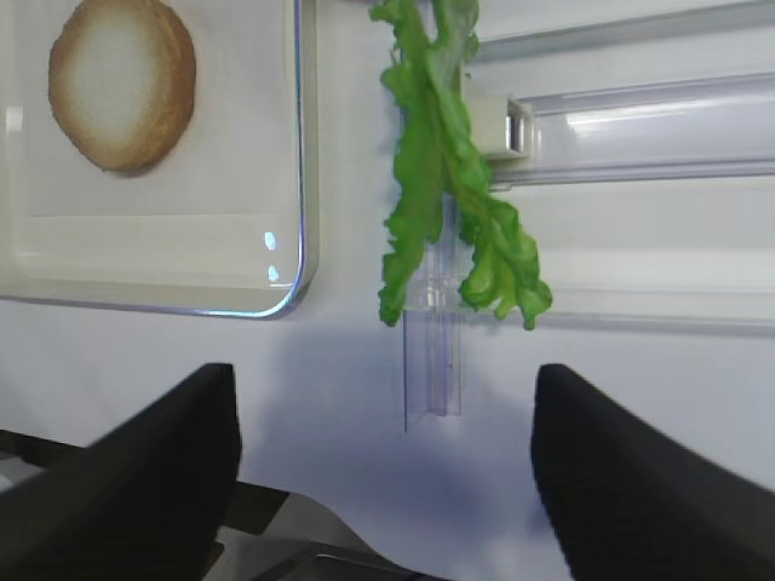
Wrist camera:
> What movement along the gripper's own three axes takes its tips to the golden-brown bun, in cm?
14 to the left, 5 up, 22 forward
